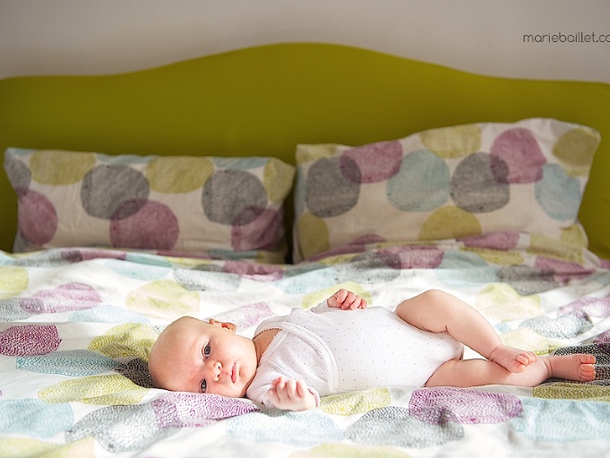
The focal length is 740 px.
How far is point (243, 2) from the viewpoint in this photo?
8.50ft

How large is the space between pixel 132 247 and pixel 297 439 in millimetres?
1374

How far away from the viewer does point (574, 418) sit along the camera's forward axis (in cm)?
103

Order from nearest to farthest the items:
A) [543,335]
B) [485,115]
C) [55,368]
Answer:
[55,368] < [543,335] < [485,115]

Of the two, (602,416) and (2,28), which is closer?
(602,416)

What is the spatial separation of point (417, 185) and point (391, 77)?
1.58ft

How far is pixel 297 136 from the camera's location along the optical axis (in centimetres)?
247

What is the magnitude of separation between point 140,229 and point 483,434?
4.78ft

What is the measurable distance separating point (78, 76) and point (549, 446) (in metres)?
2.12

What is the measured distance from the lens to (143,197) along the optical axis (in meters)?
2.26

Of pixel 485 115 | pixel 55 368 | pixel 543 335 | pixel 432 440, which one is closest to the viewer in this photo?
pixel 432 440

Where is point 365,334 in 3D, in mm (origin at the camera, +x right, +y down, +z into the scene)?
(104, 180, 1255)

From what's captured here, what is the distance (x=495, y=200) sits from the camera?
2.09 m

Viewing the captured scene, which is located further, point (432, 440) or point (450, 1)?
point (450, 1)

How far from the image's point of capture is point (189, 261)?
2010 millimetres

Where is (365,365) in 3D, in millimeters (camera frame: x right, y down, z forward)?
(100, 226, 1224)

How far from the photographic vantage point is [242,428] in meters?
1.00

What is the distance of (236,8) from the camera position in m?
2.60

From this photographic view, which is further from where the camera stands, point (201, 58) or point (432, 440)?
point (201, 58)

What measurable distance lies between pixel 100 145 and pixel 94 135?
0.13 feet

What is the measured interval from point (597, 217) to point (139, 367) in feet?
5.48

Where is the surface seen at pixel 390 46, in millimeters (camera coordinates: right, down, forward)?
(294, -631, 2547)

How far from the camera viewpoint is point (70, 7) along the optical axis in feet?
8.72
